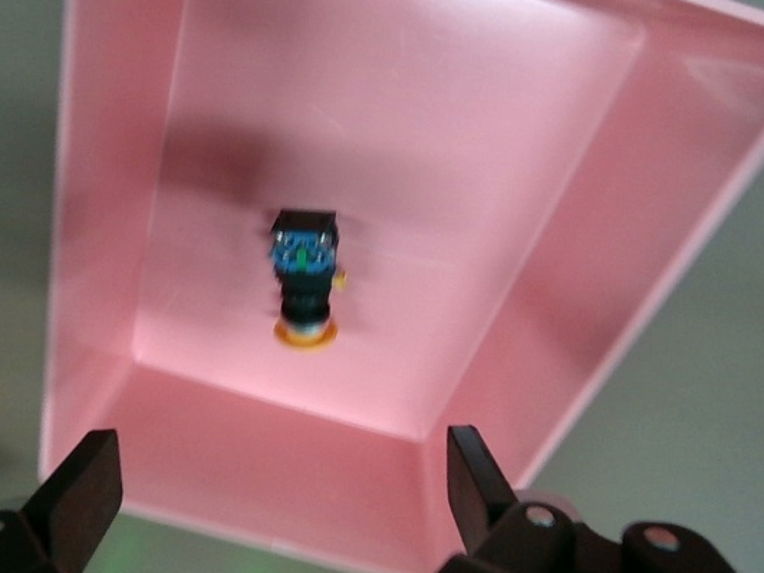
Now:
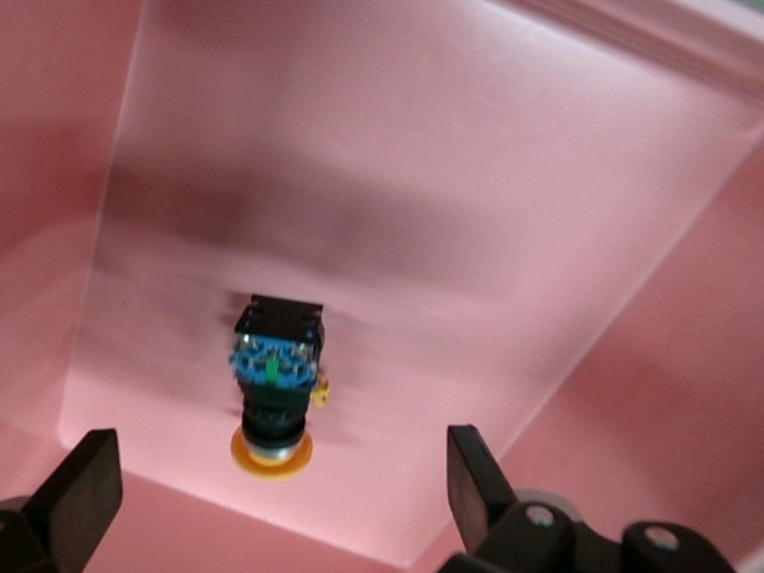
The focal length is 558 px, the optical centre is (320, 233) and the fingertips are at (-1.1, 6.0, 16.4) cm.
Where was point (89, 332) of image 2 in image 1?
[155, 257]
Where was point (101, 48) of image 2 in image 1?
[160, 39]
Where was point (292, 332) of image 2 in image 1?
[314, 228]
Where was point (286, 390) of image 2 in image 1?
[313, 276]
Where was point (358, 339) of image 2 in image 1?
[364, 240]
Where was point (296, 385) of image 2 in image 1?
[321, 271]
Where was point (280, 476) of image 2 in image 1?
[314, 348]
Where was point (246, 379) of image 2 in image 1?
[282, 270]
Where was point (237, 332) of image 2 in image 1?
[273, 232]
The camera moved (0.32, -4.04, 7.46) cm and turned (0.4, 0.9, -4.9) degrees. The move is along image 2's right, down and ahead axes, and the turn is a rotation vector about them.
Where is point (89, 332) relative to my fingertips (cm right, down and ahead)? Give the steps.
In image 1: (155, 257)
Lens distortion: small
Corrected for the turn = (155, 257) rotated by (-0.4, -0.9, 4.9) degrees = (144, 246)
Shift in y = 246 − 332 = -86 px
Pixels from centre = 246 − 233 = 13 px
Depth = (focal length × move down − pixels from centre × move ahead) ÷ shift = (558 × (-4.04) − 13 × 7.46) ÷ (-86) = (-2254.32 − 96.98) ÷ (-86) = -2351.3 ÷ (-86) = 27.3 cm
Right of the camera = (x − centre x) × depth ÷ focal length = (89 − 320) × 27.3 ÷ 558 = -11.3 cm
Down from the camera = (y − centre y) × depth ÷ focal length = (332 − 233) × 27.3 ÷ 558 = 4.8 cm
Offset = (right, down, depth) − fingertips = (-11.3, 4.8, 27.3) − (-1.1, 6.0, 16.4) = (-10.2, -1.2, 10.9) cm
Would the fingertips close on that exact spot? no
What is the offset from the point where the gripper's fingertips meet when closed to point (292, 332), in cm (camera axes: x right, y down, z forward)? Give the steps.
In image 1: (314, 228)
Lens distortion: small
Corrected for the turn = (314, 228) rotated by (-0.4, -0.9, 4.9) degrees = (306, 231)
Shift in y = 231 − 332 = -101 px
Pixels from centre = 231 − 233 = -2 px
Depth = (focal length × move down − pixels from centre × move ahead) ÷ shift = (558 × (-4.04) − (-2) × 7.46) ÷ (-101) = (-2254.32 − (-14.92)) ÷ (-101) = -2239.4 ÷ (-101) = 22.2 cm
Right of the camera = (x − centre x) × depth ÷ focal length = (292 − 320) × 22.2 ÷ 558 = -1.1 cm
Down from the camera = (y − centre y) × depth ÷ focal length = (332 − 233) × 22.2 ÷ 558 = 3.9 cm
Offset = (right, down, depth) − fingertips = (-1.1, 3.9, 22.2) − (-1.1, 6.0, 16.4) = (0.0, -2.1, 5.8) cm
Would the fingertips close on that exact spot? no
